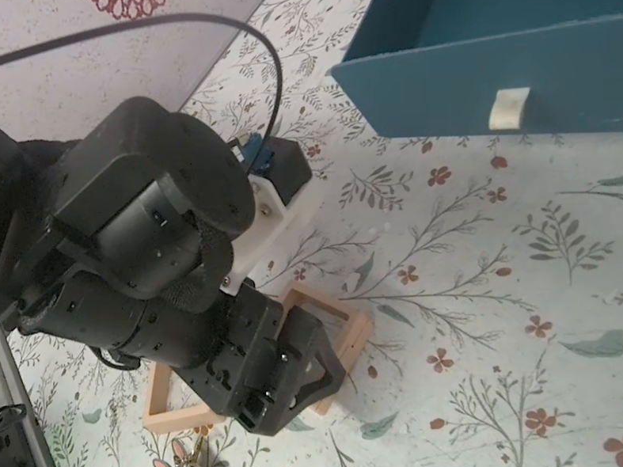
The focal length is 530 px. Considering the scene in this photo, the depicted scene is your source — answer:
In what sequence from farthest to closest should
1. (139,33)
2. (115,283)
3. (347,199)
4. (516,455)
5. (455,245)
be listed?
(139,33)
(347,199)
(455,245)
(516,455)
(115,283)

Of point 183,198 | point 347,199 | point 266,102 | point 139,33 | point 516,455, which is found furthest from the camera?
point 139,33

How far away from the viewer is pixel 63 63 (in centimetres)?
66.7

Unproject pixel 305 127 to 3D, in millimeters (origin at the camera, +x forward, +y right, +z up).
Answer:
(553, -11, 101)

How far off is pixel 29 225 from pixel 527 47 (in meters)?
0.238

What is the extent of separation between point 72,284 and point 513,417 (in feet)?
0.803

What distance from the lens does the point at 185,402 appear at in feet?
1.424

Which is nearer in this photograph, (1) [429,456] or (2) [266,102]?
(1) [429,456]

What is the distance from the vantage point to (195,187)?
20.8 cm

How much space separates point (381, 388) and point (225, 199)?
19.4 centimetres

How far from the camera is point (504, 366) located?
345mm

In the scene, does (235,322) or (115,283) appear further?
(235,322)

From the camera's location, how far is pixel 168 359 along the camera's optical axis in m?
0.281

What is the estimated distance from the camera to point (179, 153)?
20.9 centimetres

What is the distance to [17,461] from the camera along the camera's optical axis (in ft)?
1.527

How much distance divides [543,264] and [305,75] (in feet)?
1.074

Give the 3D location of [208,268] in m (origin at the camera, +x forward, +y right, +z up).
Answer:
(0.228, -0.045, -0.014)

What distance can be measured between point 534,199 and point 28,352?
0.539 meters

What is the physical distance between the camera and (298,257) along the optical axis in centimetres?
46.1

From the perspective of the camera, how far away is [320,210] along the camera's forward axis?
47.7 centimetres

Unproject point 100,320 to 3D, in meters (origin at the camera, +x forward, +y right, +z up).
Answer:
(0.235, -0.099, -0.038)

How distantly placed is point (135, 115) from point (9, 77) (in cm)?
55.8

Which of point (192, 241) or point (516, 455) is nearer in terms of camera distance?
point (192, 241)
